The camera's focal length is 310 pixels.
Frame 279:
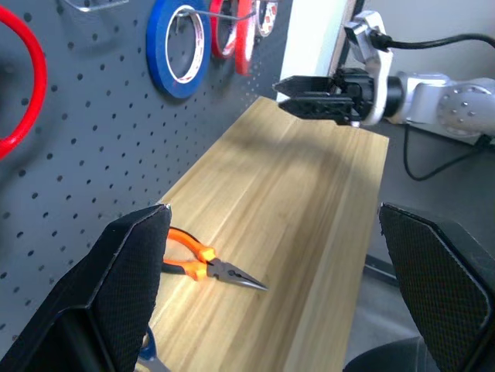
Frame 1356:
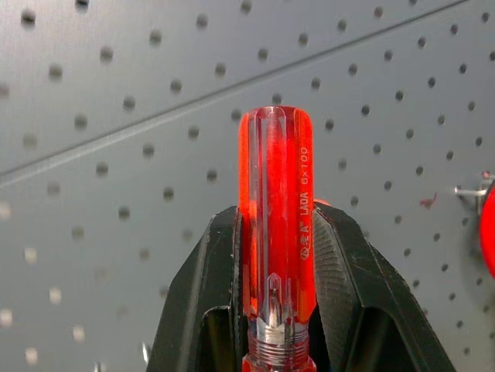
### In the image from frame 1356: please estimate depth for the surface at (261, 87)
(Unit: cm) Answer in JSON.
{"answer_cm": 16.3}

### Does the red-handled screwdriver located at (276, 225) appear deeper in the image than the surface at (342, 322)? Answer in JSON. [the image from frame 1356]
{"answer": true}

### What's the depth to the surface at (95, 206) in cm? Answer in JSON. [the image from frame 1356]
{"answer_cm": 15.2}

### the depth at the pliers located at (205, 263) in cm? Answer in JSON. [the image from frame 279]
{"answer_cm": 35.6}

